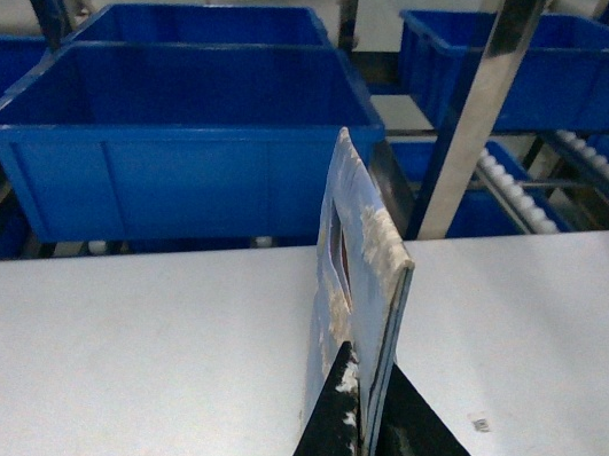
### Estimate, in the real 3D scene, the distance from point 455,154 to point 123,149. (Unit: cm) Leave out the unit.
37.3

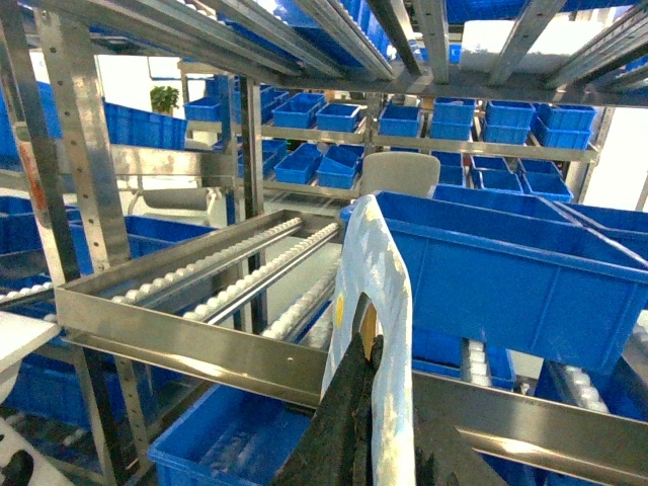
### Estimate, in the real 3D scene, the distance from point 72,311 to point 152,44. (Unit: cm) Leave out the unit.
53.8

